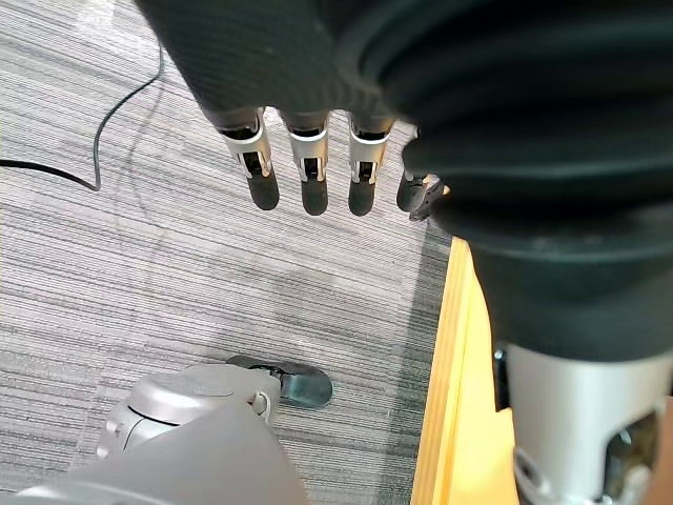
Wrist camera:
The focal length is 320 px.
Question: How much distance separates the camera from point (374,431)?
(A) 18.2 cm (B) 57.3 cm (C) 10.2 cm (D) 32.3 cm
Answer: B

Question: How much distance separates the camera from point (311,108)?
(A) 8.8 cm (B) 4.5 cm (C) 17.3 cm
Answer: A

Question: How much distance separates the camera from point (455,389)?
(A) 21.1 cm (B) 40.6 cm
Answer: B

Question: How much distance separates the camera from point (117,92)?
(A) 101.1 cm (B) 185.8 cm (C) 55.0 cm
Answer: C

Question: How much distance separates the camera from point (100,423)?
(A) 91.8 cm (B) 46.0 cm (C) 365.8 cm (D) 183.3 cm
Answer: B

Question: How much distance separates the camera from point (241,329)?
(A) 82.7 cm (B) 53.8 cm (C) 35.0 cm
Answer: B

